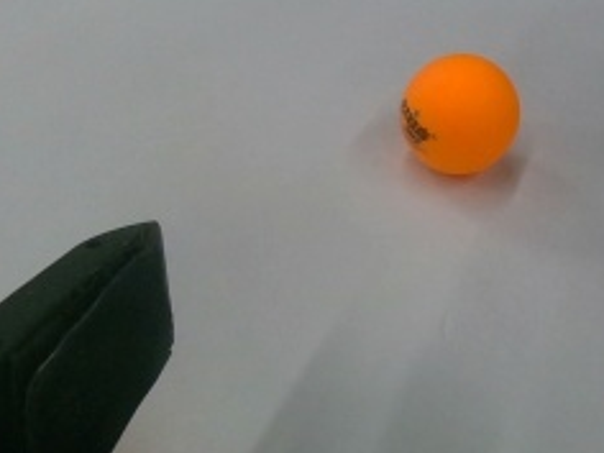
Does the orange ball at (459, 106) measure wider than 70 millimeters across? Return a boolean.
false

The orange ball at (459, 106) — depth? Roughly is fine.
I'd say 173 millimeters.

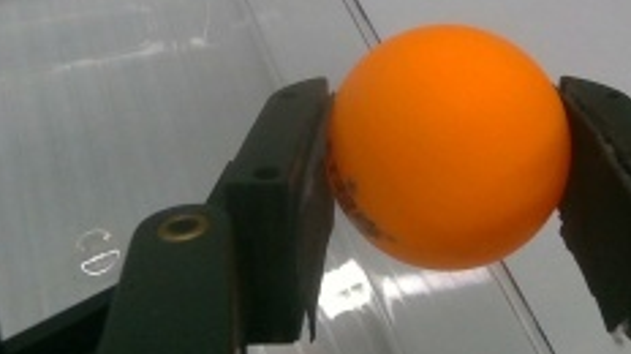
The orange ball at (447, 164) — depth? Roughly is fine.
I'd say 72 millimeters.

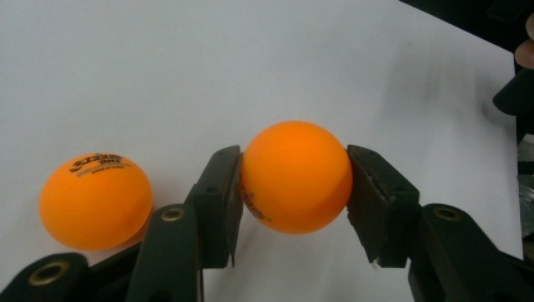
The orange ping-pong ball at (295, 186) — depth? Roughly is fine.
I'd say 71 millimeters.

